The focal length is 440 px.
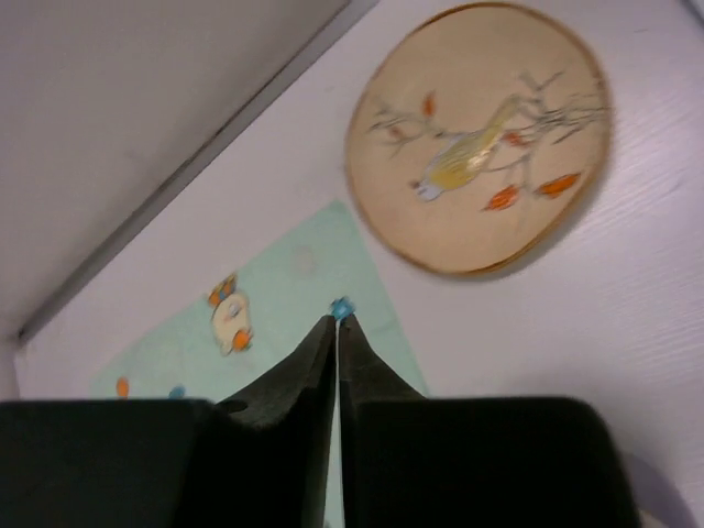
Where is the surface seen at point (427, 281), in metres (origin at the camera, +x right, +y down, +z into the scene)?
(0.061, 0.012, 0.365)

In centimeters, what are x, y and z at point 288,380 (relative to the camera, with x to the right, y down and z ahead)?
(-1.3, 2.3, 8.9)

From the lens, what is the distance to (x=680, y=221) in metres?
0.27

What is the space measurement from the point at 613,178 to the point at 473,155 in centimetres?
9.8

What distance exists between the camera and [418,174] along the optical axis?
0.36m

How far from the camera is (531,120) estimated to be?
1.017 ft

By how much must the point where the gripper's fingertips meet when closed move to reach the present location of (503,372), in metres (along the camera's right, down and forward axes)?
(0.119, 0.061, 0.181)

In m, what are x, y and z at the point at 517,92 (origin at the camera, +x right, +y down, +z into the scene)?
(0.119, -0.127, 0.315)

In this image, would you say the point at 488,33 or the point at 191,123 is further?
the point at 191,123

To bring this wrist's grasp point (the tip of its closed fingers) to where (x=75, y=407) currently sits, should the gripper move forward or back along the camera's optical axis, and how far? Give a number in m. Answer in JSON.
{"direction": "back", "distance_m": 0.115}

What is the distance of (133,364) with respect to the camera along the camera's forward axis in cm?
60.6

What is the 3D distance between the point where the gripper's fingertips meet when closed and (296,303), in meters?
0.30

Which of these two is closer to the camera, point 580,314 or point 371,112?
point 580,314

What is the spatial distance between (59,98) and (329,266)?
0.30 metres

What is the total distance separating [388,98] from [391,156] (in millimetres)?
49

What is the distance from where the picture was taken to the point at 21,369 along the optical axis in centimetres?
81.8

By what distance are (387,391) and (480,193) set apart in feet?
0.91

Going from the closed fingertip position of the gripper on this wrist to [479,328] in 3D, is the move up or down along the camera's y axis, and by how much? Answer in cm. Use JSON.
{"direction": "down", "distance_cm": 2.9}

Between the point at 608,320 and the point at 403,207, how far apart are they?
17.5 cm

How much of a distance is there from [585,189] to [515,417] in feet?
0.97

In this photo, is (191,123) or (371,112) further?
(191,123)

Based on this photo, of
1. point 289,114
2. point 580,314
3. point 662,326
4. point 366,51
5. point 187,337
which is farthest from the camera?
point 187,337

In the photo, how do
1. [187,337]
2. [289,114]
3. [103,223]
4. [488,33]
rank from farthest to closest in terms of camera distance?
[103,223], [187,337], [289,114], [488,33]

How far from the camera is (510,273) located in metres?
0.33

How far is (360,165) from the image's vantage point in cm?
38.5

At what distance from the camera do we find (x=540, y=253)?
0.32 metres

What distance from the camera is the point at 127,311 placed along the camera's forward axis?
0.62 m
